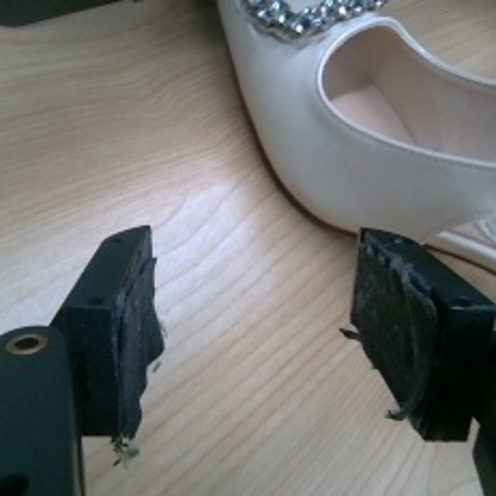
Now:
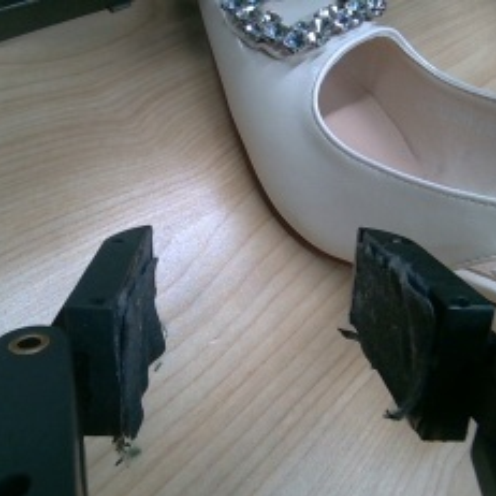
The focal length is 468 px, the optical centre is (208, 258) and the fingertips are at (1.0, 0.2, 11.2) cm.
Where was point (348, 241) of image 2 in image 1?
[350, 215]
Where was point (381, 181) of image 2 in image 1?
[378, 150]
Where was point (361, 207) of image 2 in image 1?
[361, 177]
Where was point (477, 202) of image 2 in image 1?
[464, 167]
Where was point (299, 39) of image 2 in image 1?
[306, 24]
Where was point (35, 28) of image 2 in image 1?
[66, 13]
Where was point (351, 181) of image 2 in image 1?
[351, 151]
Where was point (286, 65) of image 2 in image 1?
[294, 48]
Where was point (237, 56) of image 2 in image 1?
[249, 41]
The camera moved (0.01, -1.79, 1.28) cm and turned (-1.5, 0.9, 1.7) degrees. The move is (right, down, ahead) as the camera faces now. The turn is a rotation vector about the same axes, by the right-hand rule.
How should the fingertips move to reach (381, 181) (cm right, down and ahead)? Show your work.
In image 1: (378, 150)
Lens distortion: small
With the camera's turn undone = (378, 150) rotated by (1.5, -0.9, -1.7) degrees = (367, 133)
Disparity in y = 133 - 181 = -48 px
Pixels from centre = 133 - 258 = -125 px
Depth = (focal length × move down - pixels from centre × move ahead) / disparity = (468 × (-1.79) - (-125) × 1.28) / (-48) = (-837.72 - (-160)) / (-48) = -677.72 / (-48) = 14.1 cm
Right of the camera = (x - centre x) × depth / focal length = (381 - 208) × 14.1 / 468 = 5.2 cm
Down from the camera = (y - centre y) × depth / focal length = (181 - 258) × 14.1 / 468 = -2.3 cm
Offset = (right, down, depth) - fingertips = (5.2, -2.3, 14.1) - (1.0, 0.2, 11.2) = (4.2, -2.5, 2.9) cm
Would closing now pinch that exact spot? no
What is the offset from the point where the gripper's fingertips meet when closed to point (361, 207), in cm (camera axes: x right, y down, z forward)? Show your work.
In image 1: (361, 177)
Lens distortion: small
With the camera's turn undone = (361, 177) rotated by (1.5, -0.9, -1.7) degrees = (351, 160)
Disparity in y = 160 - 207 = -47 px
Pixels from centre = 160 - 258 = -98 px
Depth = (focal length × move down - pixels from centre × move ahead) / disparity = (468 × (-1.79) - (-98) × 1.28) / (-47) = (-837.72 - (-125.44)) / (-47) = -712.28 / (-47) = 15.2 cm
Right of the camera = (x - centre x) × depth / focal length = (361 - 208) × 15.2 / 468 = 5.0 cm
Down from the camera = (y - centre y) × depth / focal length = (207 - 258) × 15.2 / 468 = -1.7 cm
Offset = (right, down, depth) - fingertips = (5.0, -1.7, 15.2) - (1.0, 0.2, 11.2) = (4.0, -1.9, 4.0) cm
Would closing now pinch that exact spot? no
